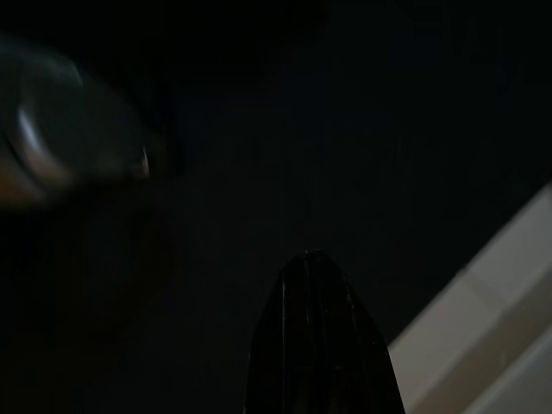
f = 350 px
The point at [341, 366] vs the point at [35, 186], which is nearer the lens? point at [341, 366]
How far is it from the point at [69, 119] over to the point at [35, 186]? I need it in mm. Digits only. 51
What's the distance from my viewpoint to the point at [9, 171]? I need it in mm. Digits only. 222
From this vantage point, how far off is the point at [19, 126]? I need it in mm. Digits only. 216
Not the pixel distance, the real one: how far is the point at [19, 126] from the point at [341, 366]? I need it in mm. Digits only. 241
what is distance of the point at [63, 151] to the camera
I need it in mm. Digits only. 235
